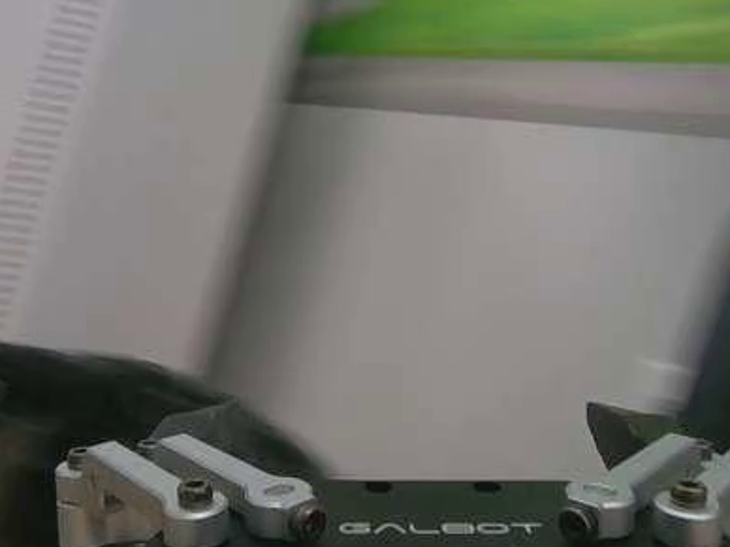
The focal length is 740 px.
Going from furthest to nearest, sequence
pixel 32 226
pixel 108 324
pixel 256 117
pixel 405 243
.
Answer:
1. pixel 405 243
2. pixel 256 117
3. pixel 108 324
4. pixel 32 226

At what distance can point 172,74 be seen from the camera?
87.6cm

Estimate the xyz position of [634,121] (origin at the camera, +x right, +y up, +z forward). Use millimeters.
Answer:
(323, 183, 868)

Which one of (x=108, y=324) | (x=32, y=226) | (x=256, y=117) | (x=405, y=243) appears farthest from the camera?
(x=405, y=243)

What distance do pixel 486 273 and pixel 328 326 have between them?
29.1 centimetres

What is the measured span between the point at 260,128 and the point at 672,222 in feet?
1.75

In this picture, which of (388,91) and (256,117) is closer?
(256,117)

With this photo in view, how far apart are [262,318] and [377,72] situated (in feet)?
1.48

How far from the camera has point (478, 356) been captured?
3.137 ft

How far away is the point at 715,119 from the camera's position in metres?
0.81

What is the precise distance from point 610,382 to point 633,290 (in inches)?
4.26

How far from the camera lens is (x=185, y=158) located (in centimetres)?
91.6

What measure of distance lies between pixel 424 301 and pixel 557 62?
0.37m

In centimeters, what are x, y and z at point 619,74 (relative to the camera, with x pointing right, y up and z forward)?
(31.4, 24.6, 89.1)

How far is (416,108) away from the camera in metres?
1.10

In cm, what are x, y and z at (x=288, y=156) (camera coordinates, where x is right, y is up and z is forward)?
(-13.2, 20.3, 127.4)

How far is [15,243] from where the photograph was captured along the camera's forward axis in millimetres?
811

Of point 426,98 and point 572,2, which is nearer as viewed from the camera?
point 572,2

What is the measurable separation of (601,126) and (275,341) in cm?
61.7

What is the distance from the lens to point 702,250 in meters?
0.79

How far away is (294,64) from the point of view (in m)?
1.30

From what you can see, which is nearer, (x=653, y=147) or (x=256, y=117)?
(x=653, y=147)

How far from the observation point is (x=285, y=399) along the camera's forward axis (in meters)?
1.18
